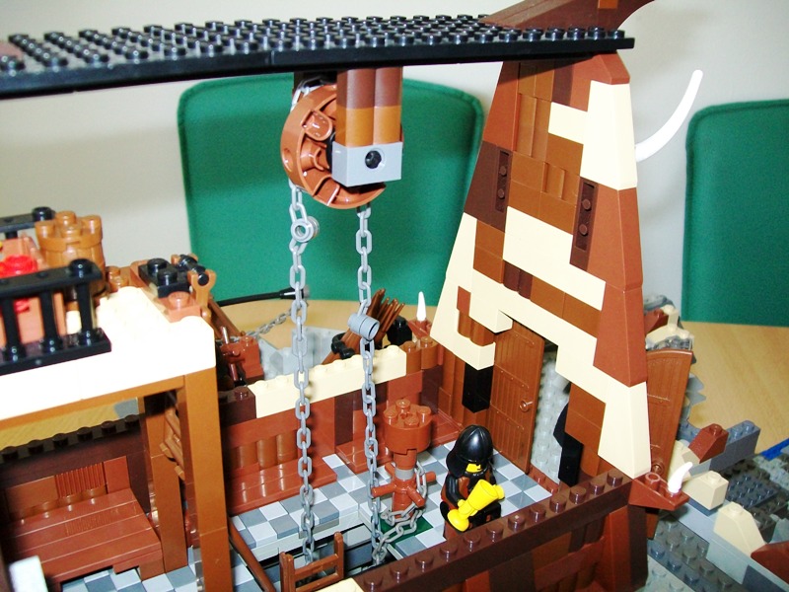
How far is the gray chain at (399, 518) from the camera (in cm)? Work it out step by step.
Opposite edges: (428, 482), (372, 557)
True span ≈ 3.2 cm
Apparent span = √((428 − 372)² + (557 − 482)²) = 94 px
Focal length ≈ 820 px
Depth = focal length × true span ÷ apparent span = 820 × 3.2 ÷ 94 = 27.9 cm
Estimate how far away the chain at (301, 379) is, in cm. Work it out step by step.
Opposite edges: (301, 191), (301, 540)
True span ≈ 10.4 cm
Apparent span = 540 − 191 = 349 px
Depth = focal length × true span ÷ apparent span = 820 × 10.4 ÷ 349 = 24.4 cm
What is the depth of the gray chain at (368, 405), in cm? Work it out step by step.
Opposite edges: (361, 207), (374, 563)
True span ≈ 11.3 cm
Apparent span = √((374 − 361)² + (563 − 207)²) = 356 px
Depth = focal length × true span ÷ apparent span = 820 × 11.3 ÷ 356 = 26.0 cm
